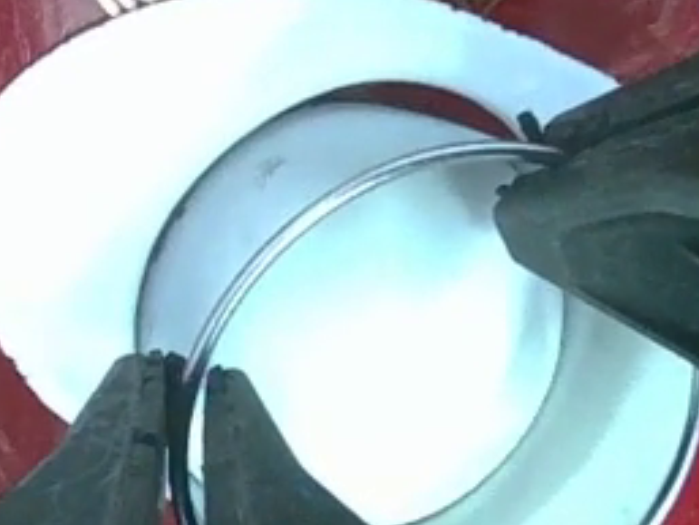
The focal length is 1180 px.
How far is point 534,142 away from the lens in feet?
0.47

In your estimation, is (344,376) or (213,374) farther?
(344,376)

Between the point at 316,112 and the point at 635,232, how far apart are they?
0.161 ft

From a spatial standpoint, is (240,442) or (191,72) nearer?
(240,442)

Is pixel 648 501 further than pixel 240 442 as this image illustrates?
Yes

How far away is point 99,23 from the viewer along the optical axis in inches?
5.71

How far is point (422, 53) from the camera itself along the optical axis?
160 millimetres

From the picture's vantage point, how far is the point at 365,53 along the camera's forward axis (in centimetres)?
15.7

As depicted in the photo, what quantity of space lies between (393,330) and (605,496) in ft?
0.12

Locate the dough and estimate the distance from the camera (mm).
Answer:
[44, 197], 149 mm

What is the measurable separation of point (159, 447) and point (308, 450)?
0.05 metres

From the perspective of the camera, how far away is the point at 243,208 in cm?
15.3

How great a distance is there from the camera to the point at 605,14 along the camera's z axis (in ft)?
0.56

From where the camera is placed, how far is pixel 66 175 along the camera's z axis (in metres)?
0.15

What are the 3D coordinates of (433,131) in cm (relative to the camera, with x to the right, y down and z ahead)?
(1.1, -1.7, 15.8)

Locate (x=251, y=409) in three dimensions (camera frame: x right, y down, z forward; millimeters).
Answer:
(-11, 15, 123)

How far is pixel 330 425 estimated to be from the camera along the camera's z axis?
0.16 meters
